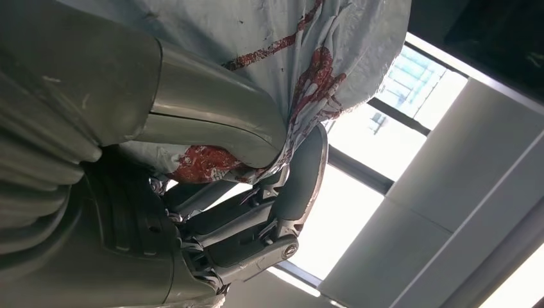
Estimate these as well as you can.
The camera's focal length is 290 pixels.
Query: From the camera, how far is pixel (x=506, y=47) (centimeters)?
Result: 28.2 centimeters
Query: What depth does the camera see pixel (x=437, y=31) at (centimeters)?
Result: 29.2 centimeters
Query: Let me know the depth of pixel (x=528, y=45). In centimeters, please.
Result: 27.7 centimeters
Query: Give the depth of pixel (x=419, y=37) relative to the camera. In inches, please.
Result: 11.7 inches
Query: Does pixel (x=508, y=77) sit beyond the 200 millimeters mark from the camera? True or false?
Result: True
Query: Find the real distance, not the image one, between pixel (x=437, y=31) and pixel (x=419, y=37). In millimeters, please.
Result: 17 millimeters
